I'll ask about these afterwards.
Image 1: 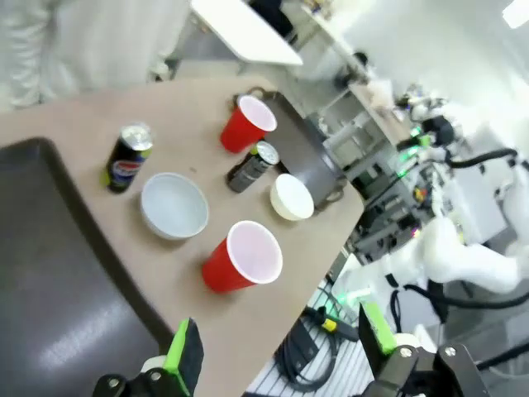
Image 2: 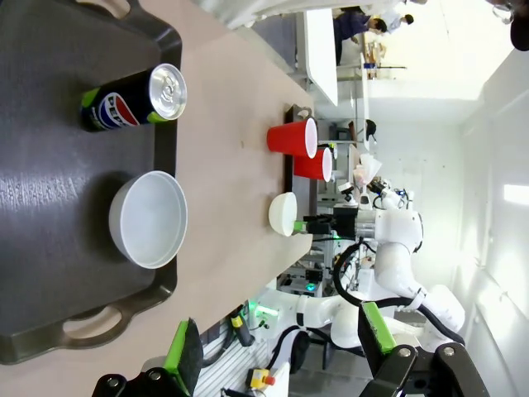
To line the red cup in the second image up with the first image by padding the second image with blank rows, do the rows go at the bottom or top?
Top

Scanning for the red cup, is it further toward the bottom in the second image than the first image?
No

